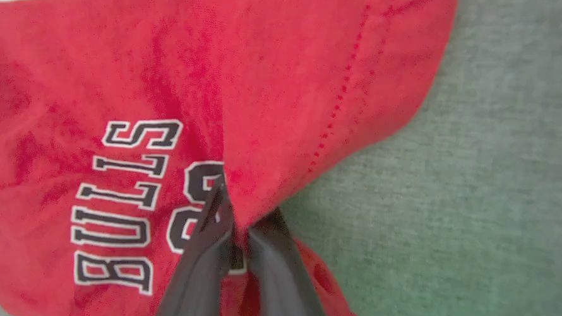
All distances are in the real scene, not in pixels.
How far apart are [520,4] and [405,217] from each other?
52 mm

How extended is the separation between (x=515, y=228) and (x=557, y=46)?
3.9cm

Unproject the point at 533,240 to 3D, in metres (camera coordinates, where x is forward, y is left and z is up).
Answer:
(0.074, -0.054, -0.018)

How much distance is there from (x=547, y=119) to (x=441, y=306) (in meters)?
0.05

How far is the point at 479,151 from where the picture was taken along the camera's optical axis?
0.246ft

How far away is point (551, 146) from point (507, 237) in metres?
0.02

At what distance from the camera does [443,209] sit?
79 mm

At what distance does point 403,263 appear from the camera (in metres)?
0.08

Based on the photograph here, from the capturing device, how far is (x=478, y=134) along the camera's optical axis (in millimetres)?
75

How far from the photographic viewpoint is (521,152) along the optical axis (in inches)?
2.84

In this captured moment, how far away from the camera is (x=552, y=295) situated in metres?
0.07

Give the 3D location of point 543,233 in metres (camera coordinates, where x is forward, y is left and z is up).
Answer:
(0.073, -0.056, -0.016)

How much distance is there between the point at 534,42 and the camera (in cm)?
6.9

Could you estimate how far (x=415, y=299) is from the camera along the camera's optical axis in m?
0.08

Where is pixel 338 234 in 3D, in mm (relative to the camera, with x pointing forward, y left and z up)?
(88, -15, -21)

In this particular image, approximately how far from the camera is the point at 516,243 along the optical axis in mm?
75

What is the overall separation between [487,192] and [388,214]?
0.071 ft
